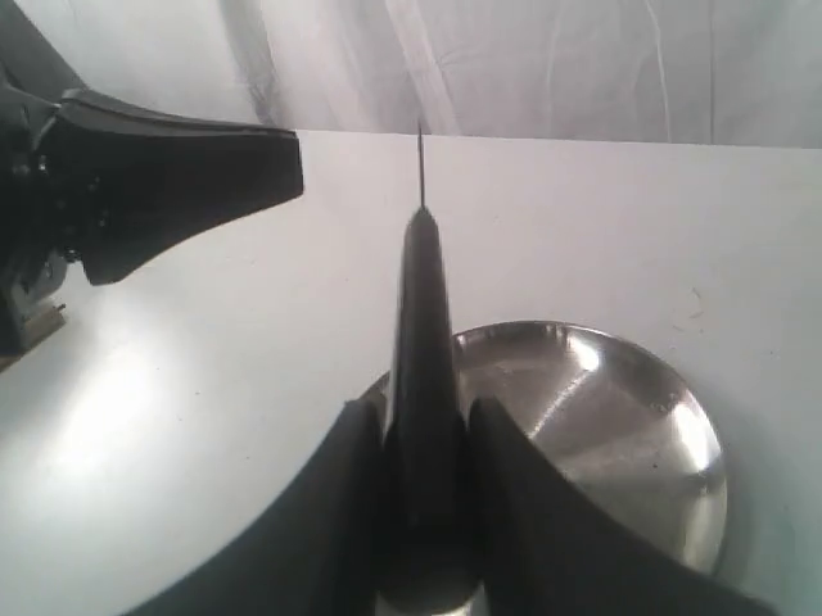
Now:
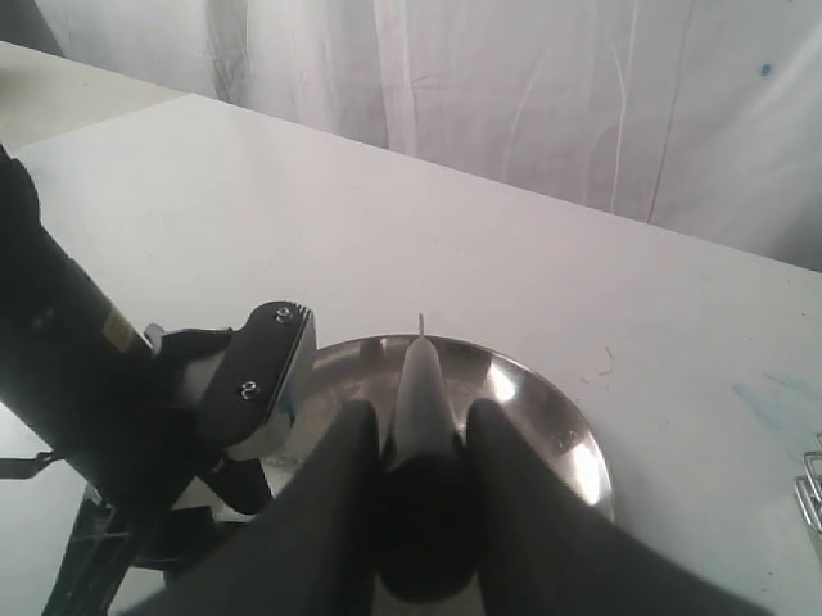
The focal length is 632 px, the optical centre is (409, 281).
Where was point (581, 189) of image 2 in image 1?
[632, 125]
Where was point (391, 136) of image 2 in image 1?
[429, 119]
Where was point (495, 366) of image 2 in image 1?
[573, 338]
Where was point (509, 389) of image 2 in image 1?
[594, 359]
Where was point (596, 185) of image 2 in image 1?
[648, 117]
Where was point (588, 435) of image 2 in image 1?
[688, 394]
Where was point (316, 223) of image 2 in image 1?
[376, 230]
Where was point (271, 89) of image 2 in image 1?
[306, 101]
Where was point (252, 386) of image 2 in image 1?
moved
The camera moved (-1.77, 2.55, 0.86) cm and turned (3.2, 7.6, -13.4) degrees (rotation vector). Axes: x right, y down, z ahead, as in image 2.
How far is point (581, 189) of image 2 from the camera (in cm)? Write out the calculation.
Match in image 1: (632, 125)
Lens distortion: small
With the camera's turn undone = (632, 125) rotated by (-3.2, -7.6, 13.4) degrees = (565, 211)
Disparity in y = 211 - 189 = 22 px
Pixels from centre = 211 - 281 = -70 px
Depth = (focal length × move down - pixels from centre × move ahead) / disparity = (632 × 2.55 - (-70) × 0.86) / 22 = (1611.6 - (-60.2)) / 22 = 1671.8 / 22 = 76.0 cm
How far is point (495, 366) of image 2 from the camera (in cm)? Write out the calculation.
Match in image 1: (573, 338)
Lens distortion: small
With the camera's turn undone = (573, 338) rotated by (-3.2, -7.6, 13.4) degrees = (466, 398)
Disparity in y = 398 - 366 = 32 px
Pixels from centre = 398 - 281 = 117 px
Depth = (focal length × move down - pixels from centre × move ahead) / disparity = (632 × 2.55 - 117 × 0.86) / 32 = (1611.6 - 100.62) / 32 = 1510.98 / 32 = 47.2 cm
